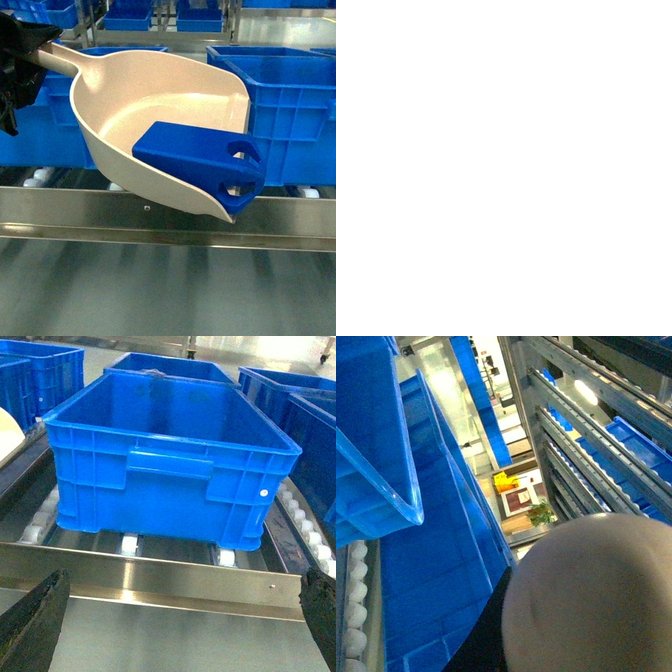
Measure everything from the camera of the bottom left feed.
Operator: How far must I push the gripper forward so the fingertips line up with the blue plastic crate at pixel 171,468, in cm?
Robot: 24.0
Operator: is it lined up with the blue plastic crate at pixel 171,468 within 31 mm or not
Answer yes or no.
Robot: No
